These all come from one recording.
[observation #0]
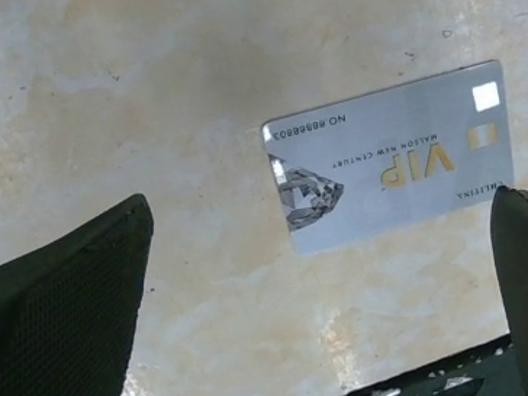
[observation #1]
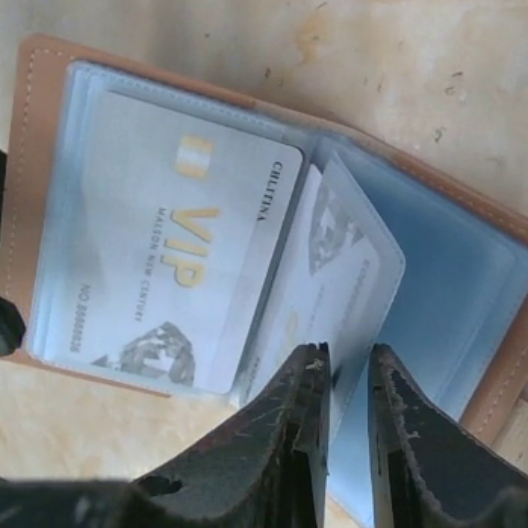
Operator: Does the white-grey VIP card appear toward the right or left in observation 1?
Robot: Left.
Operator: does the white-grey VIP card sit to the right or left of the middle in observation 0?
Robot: Right.
